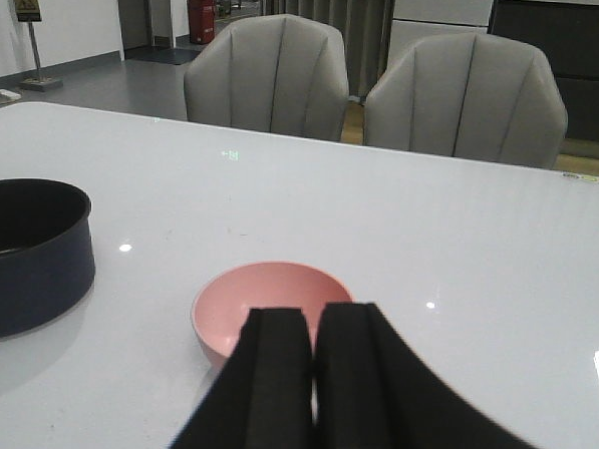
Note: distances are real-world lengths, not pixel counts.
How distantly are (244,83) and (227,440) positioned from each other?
1429mm

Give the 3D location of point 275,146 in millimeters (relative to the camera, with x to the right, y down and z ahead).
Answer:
(-44, -143, 900)

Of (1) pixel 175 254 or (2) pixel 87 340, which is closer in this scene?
(2) pixel 87 340

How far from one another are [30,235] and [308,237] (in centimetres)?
31.9

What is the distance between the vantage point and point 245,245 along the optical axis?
598mm

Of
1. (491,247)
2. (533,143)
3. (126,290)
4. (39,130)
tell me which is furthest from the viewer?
(533,143)

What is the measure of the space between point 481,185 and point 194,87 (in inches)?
34.91

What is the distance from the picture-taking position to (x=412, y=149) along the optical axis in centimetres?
131.1

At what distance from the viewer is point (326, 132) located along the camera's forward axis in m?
1.32

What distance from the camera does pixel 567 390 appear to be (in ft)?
1.38

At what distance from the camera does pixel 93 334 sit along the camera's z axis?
45.2 centimetres

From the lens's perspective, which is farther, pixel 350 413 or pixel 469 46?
pixel 469 46

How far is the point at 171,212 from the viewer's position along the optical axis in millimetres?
661

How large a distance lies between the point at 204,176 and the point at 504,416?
1.763 feet

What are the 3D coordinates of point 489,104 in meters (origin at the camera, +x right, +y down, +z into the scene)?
(0.476, -0.301, 1.236)

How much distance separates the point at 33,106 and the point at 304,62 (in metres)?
0.69

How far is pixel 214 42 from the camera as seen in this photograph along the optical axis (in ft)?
4.56

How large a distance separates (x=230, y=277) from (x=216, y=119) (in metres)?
1.06

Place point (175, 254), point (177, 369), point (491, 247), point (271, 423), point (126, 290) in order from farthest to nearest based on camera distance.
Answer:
point (491, 247), point (175, 254), point (126, 290), point (177, 369), point (271, 423)

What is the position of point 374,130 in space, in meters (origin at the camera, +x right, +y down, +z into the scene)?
(0.191, -0.238, 1.246)

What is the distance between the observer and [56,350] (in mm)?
432

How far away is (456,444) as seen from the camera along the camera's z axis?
0.07m

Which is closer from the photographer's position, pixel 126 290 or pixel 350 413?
pixel 350 413
